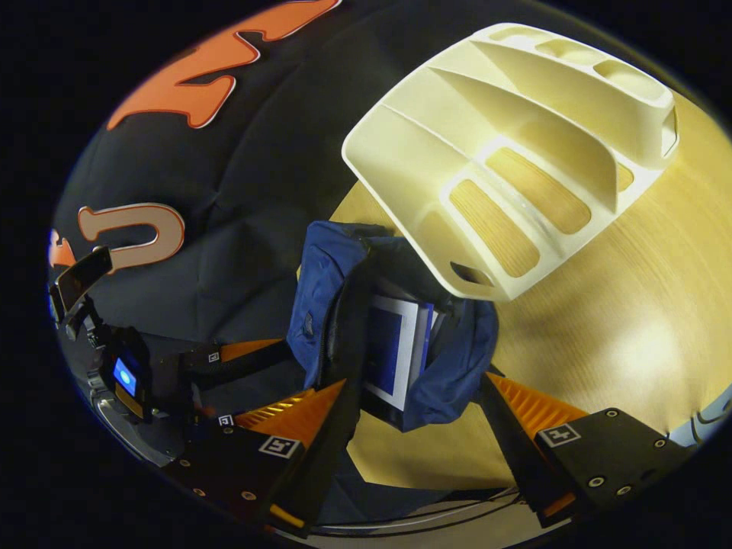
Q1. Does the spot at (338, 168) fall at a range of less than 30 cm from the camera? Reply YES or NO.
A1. NO

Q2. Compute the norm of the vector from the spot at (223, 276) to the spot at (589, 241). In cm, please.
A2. 77.5 cm

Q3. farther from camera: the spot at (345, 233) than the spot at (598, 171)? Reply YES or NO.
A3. YES

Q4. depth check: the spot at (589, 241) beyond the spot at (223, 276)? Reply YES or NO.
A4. NO

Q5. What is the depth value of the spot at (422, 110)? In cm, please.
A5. 22.5 cm

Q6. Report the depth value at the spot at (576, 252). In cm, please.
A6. 19.8 cm

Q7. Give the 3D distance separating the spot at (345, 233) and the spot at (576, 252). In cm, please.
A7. 30.6 cm

